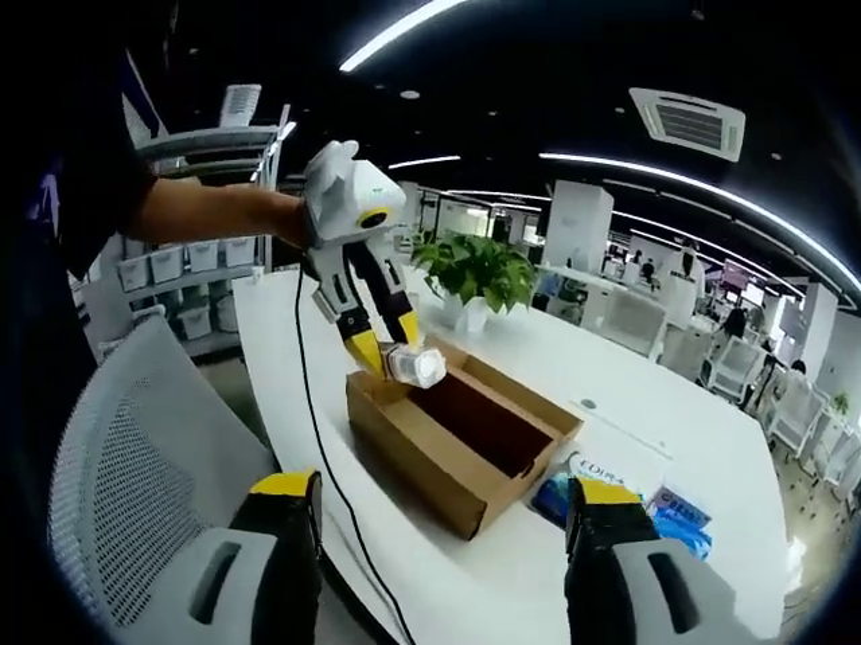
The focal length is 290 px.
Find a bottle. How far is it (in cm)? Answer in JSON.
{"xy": [415, 366], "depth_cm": 21.5}
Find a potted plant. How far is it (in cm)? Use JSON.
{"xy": [471, 276], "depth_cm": 75.5}
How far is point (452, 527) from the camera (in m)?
0.297
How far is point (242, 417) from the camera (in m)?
1.398
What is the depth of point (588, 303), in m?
2.914
